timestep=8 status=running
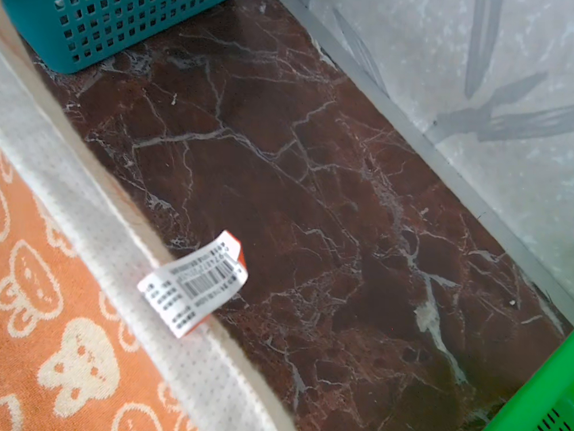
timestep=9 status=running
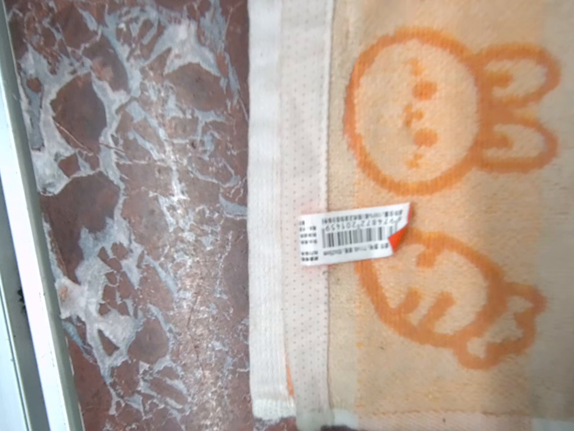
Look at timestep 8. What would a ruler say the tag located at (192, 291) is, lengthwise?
approximately 3 centimeters
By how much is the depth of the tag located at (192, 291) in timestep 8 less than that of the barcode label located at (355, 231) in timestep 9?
3 centimeters
